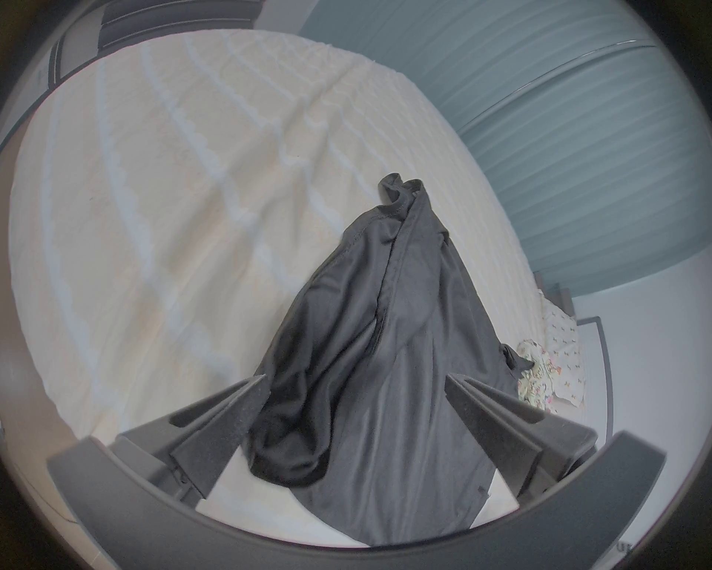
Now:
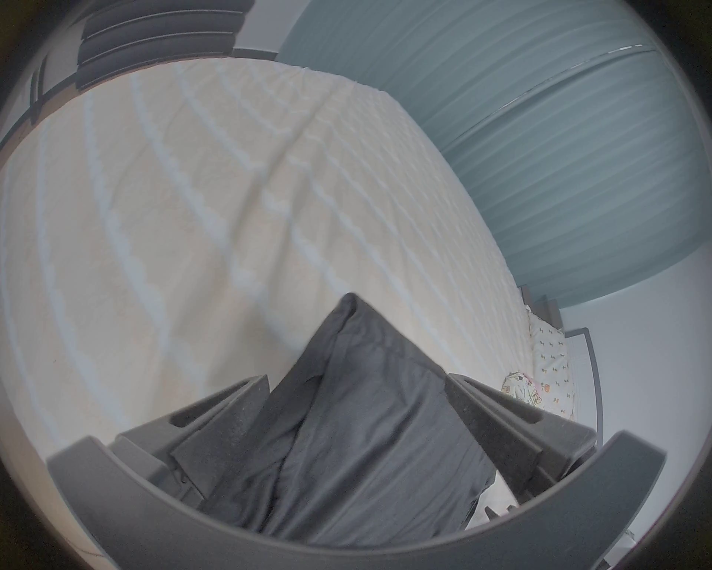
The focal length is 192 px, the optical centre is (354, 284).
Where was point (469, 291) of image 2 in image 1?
[483, 245]
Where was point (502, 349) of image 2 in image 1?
[516, 314]
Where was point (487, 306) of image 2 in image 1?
[500, 267]
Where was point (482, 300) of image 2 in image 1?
[496, 259]
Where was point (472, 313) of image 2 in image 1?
[486, 265]
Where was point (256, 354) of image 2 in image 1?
[296, 211]
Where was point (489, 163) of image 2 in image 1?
[502, 146]
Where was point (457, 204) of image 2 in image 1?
[471, 175]
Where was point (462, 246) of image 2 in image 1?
[475, 208]
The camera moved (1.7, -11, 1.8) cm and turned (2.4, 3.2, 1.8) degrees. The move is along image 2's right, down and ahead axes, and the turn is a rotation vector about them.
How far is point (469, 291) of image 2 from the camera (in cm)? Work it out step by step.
Same point in image 1: (483, 245)
Lens distortion: too large to triangulate
Depth ≈ 43.9 cm
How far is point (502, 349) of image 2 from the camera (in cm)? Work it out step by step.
Same point in image 1: (516, 314)
Lens distortion: too large to triangulate
Depth ≈ 51.1 cm
